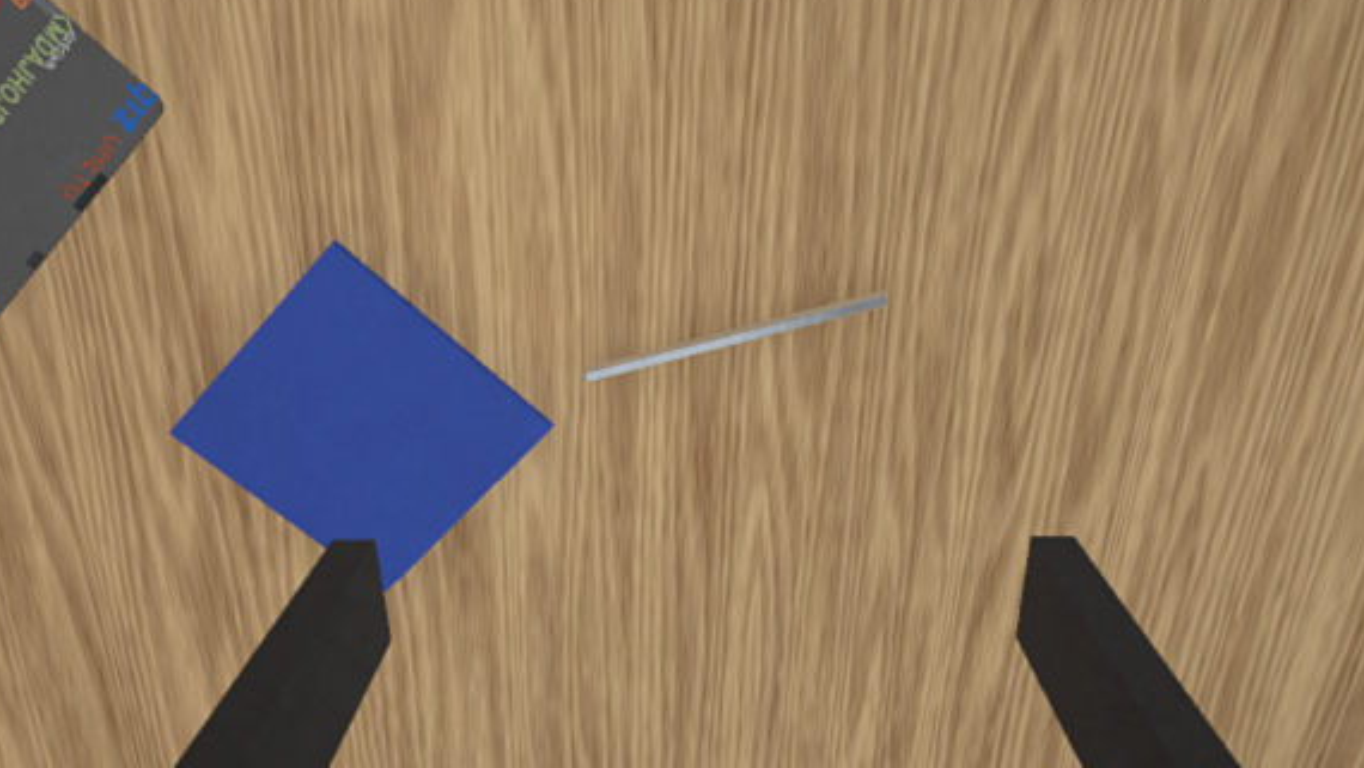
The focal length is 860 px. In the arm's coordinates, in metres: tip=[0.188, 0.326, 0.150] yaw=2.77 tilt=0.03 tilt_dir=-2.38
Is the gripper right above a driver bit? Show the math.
Driver bit: at (735, 336)
Where the gripper would land: (696, 354)
Gap right in the image ≈ 0.010 m
Gap up in the image ≈ 0.006 m
Image right, in the arm's axes = (cos(yaw), sin(yaw)) = (cos(2.77), sin(2.77)) = (-0.932, 0.363)
Image up, in the arm's axes = (-sin(yaw), cos(yaw)) = (-0.363, -0.932)
Move = gap right · image right + gap up · image up = 0.010 · (-0.932, 0.363) + 0.006 · (-0.363, -0.932) = (-0.011, -0.002) m
New position = tip + move = (0.188, 0.326) + (-0.011, -0.002) = (0.177, 0.324) m
Distance to move = √((-0.011)² + (-0.002)²) = 0.011 m
Lined up (within 0.02 m)? 0.011 < 0.02, so yes
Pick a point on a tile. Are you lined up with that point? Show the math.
Tile: at (360, 417)
Where the gripper would land: (696, 354)
Gap right in the image ≈ -0.084 m
Gap up in the image ≈ -0.015 m
Image right, in the arm's axes = (cos(yaw), sin(yaw)) = (cos(2.77), sin(2.77)) = (-0.932, 0.363)
Image up, in the arm's axes = (-sin(yaw), cos(yaw)) = (-0.363, -0.932)
Move = gap right · image right + gap up · image up = -0.084 · (-0.932, 0.363) + (-0.015) · (-0.363, -0.932) = (0.084, -0.017) m
New position = tip + move = (0.188, 0.326) + (0.084, -0.017) = (0.272, 0.309) m
Distance to move = √(0.084² + (-0.017)²) = 0.086 m
Lined up (within 0.02 m)? 0.086 ≥ 0.02, so no
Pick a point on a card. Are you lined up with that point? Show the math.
Card: at (13, 130)
Where the gripper would land: (696, 354)
Gap right in the image ≈ -0.154 m
Gap up in the image ≈ 0.057 m
Image right, in the arm's axes = (cos(yaw), sin(yaw)) = (cos(2.77), sin(2.77)) = (-0.932, 0.363)
Image up, in the arm's axes = (-sin(yaw), cos(yaw)) = (-0.363, -0.932)
Move = gap right · image right + gap up · image up = -0.154 · (-0.932, 0.363) + 0.057 · (-0.363, -0.932) = (0.123, -0.109) m
New position = tip + move = (0.188, 0.326) + (0.123, -0.109) = (0.311, 0.217) m
Distance to move = √(0.123² + (-0.109)²) = 0.164 m
Lined up (within 0.02 m)? 0.164 ≥ 0.02, so no
